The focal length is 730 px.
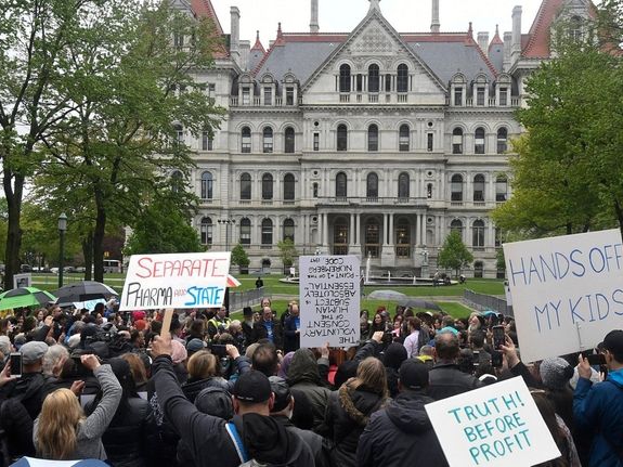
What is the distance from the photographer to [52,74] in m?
26.3

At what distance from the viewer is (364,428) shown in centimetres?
511

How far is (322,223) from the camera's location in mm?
68034

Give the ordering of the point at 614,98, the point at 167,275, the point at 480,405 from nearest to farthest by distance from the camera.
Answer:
the point at 480,405 < the point at 167,275 < the point at 614,98

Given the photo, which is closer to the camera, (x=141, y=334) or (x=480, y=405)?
(x=480, y=405)

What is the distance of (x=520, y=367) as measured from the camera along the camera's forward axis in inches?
238

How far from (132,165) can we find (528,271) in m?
25.7

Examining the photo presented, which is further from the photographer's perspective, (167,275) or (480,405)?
(167,275)

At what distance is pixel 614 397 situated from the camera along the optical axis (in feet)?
16.7

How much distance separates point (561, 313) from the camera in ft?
21.1

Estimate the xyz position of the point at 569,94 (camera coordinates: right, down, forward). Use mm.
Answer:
(10132, -5453, 28249)

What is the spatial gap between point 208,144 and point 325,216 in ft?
43.5

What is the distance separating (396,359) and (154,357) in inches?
92.4

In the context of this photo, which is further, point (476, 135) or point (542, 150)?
point (476, 135)

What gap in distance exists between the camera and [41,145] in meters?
32.8

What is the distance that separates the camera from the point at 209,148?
230 ft

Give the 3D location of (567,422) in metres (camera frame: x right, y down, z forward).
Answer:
(1.93, 1.43, 5.43)

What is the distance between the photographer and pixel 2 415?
547 centimetres

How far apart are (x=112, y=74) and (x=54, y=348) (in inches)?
875

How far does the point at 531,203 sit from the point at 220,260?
33479mm

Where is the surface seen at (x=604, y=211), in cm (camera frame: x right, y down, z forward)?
(1307, -97, 3204)

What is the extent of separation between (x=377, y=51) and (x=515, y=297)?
63.3 m

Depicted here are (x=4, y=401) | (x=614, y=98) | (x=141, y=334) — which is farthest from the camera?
(x=614, y=98)
